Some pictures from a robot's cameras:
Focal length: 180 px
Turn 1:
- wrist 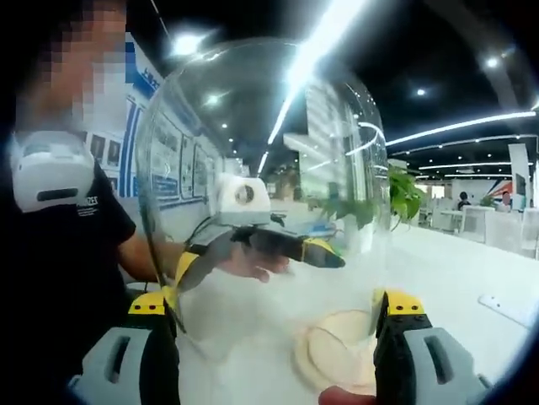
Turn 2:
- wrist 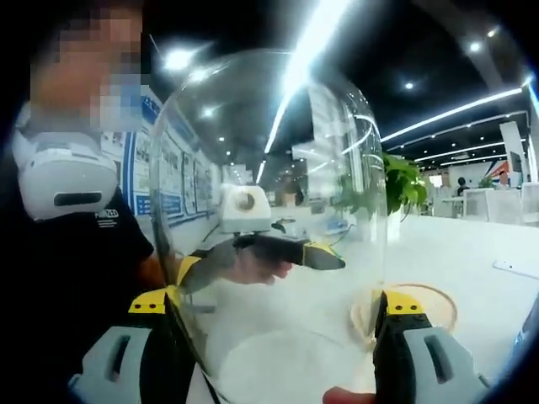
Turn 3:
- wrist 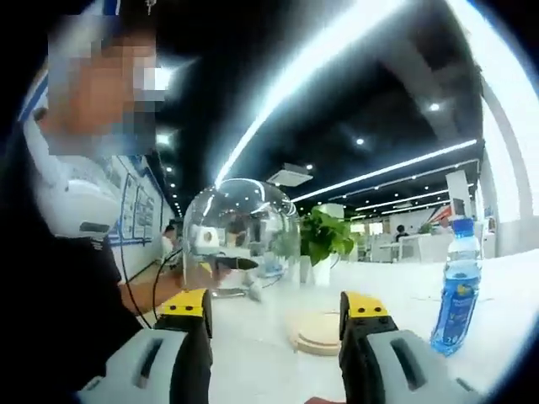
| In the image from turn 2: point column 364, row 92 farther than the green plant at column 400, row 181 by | 199.6 centimetres. |
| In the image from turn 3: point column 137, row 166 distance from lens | 268.7 centimetres. |
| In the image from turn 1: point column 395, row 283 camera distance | 30.4 centimetres. |
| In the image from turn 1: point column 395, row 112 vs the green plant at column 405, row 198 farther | Point column 395, row 112. |
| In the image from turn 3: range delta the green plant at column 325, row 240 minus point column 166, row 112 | -162.8 centimetres. |
